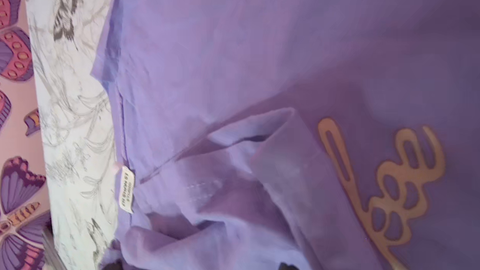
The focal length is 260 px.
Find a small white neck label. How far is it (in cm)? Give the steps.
Pixel: (127, 176)
Opposite edges: (124, 210), (128, 168)
Apparent size = √((128 - 124)² + (210 - 168)²) = 42 px
Physical size ≈ 4.0 cm
Distance = focal length · physical size / apparent size = 260 · 4.0 / 42 = 24.8 cm
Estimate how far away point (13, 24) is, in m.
0.41
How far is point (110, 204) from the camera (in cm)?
27.3
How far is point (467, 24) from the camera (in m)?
0.07
